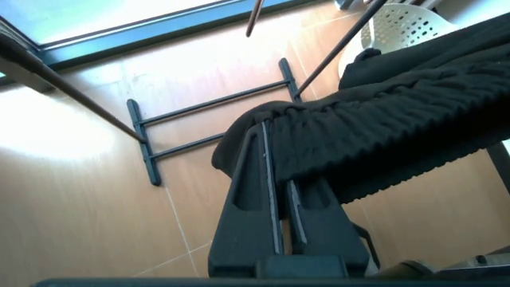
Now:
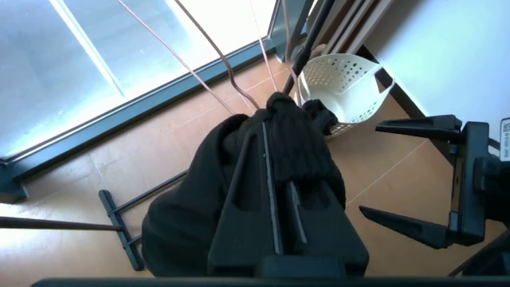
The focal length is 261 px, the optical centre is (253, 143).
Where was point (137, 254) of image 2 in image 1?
[156, 170]
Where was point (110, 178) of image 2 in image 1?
[139, 90]
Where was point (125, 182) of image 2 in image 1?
[154, 97]
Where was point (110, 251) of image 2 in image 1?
[130, 159]
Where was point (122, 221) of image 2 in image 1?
[146, 134]
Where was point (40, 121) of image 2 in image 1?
[77, 11]
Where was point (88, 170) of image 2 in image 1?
[118, 76]
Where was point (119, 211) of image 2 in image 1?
[145, 124]
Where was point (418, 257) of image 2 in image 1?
[430, 237]
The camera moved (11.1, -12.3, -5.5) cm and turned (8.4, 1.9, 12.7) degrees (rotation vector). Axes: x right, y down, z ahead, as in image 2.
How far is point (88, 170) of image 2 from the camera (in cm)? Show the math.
In image 1: (118, 76)
Lens distortion: small
With the camera's turn undone = (118, 76) rotated by (-8.4, -1.9, -12.7) degrees = (102, 146)
Shift in y = 146 - 170 = -24 px
Pixels from centre = 146 - 143 = 3 px
Depth = (focal length * move down - pixels from centre * move ahead) / shift = (261 * (-12.3) - 3 * (-5.5)) / (-24) = (-3210.3 - (-16.5)) / (-24) = -3193.8 / (-24) = 133.1 cm
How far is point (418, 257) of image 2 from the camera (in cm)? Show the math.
In image 1: (430, 237)
Lens distortion: small
With the camera's turn undone = (430, 237) rotated by (-8.4, -1.9, -12.7) degrees = (448, 237)
Shift in x = 448 - 418 = 30 px
Pixels from centre = 448 - 253 = 195 px
Depth = (focal length * move right - pixels from centre * move ahead) / shift = (261 * 11.1 - 195 * (-5.5)) / 30 = (2897.1 - (-1072.5)) / 30 = 3969.6 / 30 = 132.3 cm
